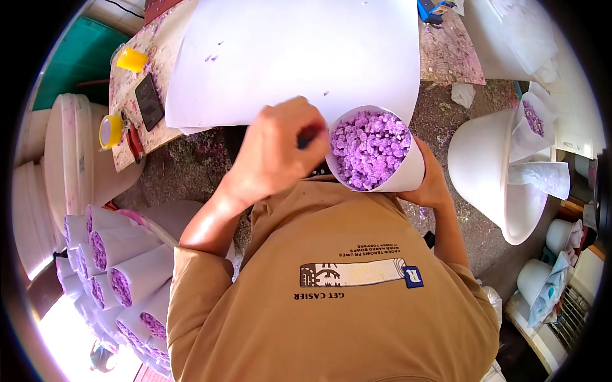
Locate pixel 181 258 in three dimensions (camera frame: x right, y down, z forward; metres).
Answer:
(-0.204, 0.092, 0.245)

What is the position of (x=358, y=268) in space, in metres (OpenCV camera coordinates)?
(0.050, 0.076, 0.202)

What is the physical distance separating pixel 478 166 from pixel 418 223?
1.816 ft

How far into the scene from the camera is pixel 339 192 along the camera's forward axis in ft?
1.027

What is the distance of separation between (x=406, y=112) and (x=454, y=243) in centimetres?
31.4

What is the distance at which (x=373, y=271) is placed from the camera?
0.645 feet

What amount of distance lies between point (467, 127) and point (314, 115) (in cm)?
115.0

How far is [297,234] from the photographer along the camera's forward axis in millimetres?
241

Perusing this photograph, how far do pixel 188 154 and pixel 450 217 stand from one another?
3.867 ft

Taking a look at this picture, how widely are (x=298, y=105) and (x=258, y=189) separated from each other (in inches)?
3.98

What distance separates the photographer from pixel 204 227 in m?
0.231

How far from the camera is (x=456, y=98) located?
911 millimetres

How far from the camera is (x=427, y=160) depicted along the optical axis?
0.295 m

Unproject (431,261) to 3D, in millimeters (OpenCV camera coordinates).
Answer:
(155, 82, 212)

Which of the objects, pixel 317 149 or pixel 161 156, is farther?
pixel 161 156

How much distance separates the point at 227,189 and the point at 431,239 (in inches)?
16.79

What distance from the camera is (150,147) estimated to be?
0.380 metres

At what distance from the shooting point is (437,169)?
0.300 meters

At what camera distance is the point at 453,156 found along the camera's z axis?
0.942 metres
